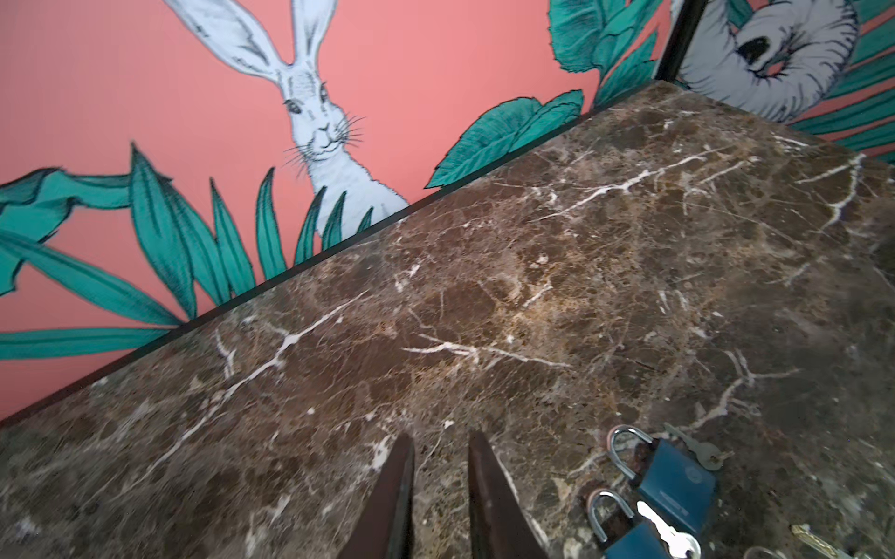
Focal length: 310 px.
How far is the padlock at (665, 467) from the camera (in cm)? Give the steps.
Real size ≈ 4.5 cm
Opposite edges: (643, 497), (679, 450)
Size in the image = sqrt((679 - 643)^2 + (497 - 450)^2) = 59 px
Distance = focal length * real size / size in the image = 310 * 4.5 / 59 = 23.6 cm
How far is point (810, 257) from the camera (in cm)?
34.4
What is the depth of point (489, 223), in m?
0.430
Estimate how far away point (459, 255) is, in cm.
40.3
